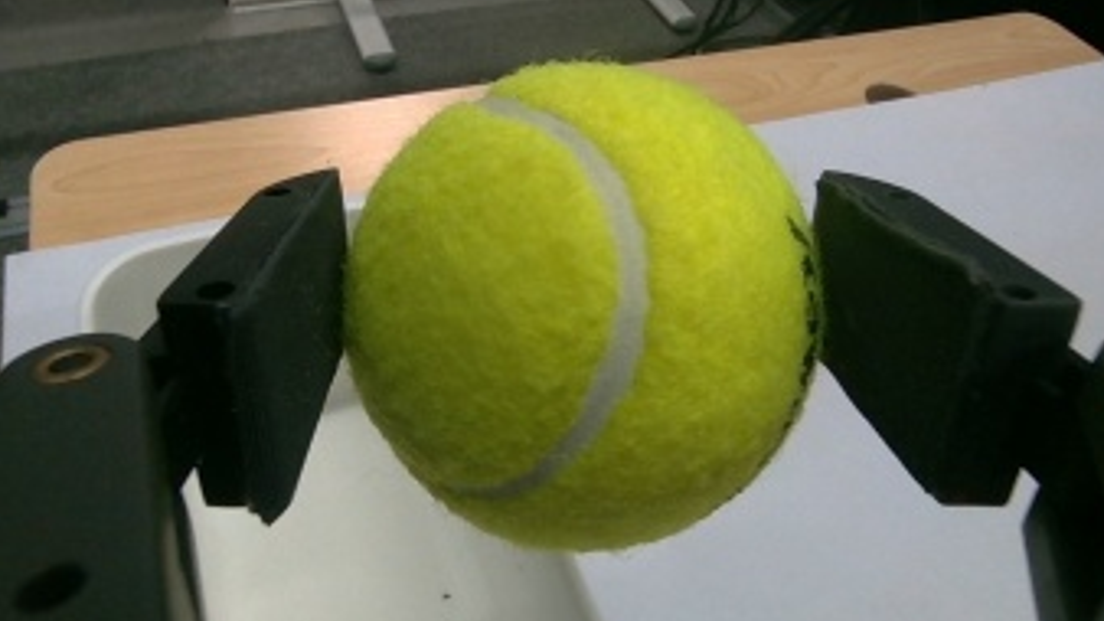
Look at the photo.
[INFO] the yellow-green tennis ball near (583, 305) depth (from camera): 8.0cm.
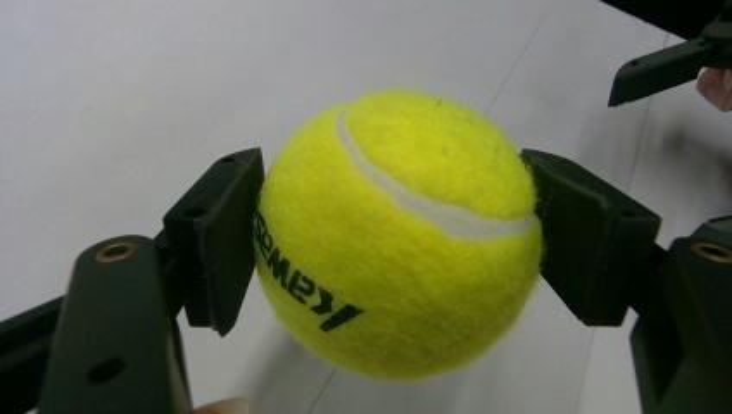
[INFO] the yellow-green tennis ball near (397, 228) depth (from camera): 6.8cm.
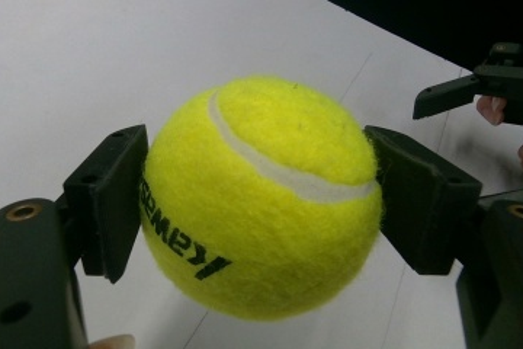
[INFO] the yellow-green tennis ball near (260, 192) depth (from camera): 6.9cm.
